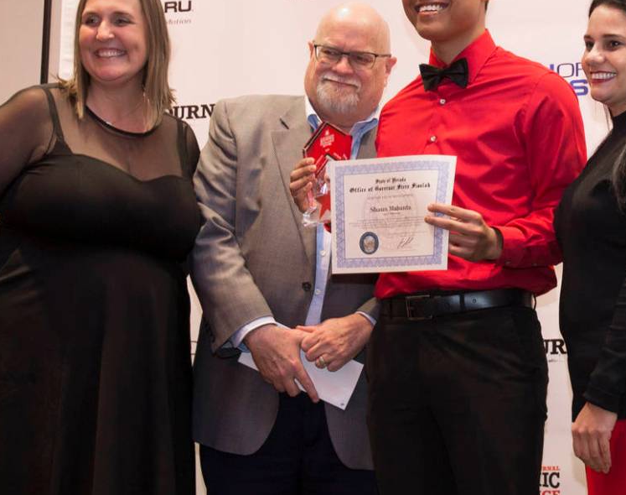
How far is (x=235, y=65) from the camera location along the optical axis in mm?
4556

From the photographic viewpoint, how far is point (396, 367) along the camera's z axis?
2616 millimetres

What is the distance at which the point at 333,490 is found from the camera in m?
2.95

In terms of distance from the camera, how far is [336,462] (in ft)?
9.67

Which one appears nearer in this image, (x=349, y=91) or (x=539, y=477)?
(x=539, y=477)

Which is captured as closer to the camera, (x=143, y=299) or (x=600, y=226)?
(x=600, y=226)

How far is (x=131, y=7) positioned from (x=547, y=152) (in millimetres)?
1421

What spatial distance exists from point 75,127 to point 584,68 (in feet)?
5.03

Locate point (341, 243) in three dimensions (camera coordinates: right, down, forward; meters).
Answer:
(0.08, -0.01, 2.62)

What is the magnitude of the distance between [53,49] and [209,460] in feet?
9.28

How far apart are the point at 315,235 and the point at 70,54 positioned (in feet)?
7.37

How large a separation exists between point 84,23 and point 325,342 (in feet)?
4.26

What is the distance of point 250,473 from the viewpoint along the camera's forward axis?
293 cm

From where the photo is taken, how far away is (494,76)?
2768 millimetres

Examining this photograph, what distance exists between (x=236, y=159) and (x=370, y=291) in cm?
62

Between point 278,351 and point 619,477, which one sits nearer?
point 619,477

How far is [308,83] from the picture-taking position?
10.4ft

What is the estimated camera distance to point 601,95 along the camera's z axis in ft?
8.40

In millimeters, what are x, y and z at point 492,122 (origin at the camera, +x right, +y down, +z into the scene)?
(513, -359, 2688)

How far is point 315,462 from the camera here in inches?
117

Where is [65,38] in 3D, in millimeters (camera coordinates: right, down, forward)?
(-1229, -1040, 4722)
